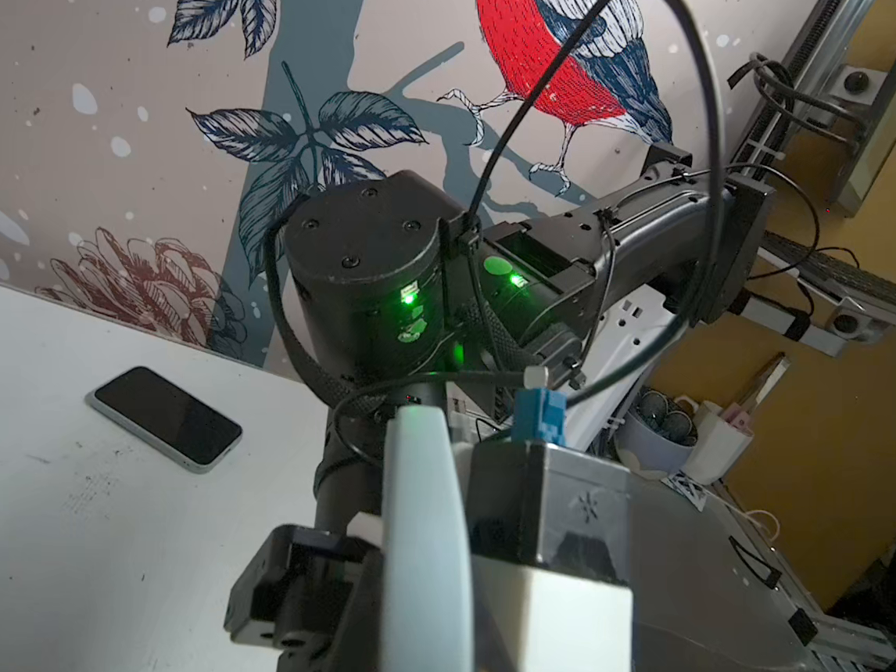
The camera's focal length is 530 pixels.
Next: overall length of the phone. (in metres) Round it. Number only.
0.15

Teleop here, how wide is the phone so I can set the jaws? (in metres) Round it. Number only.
0.07

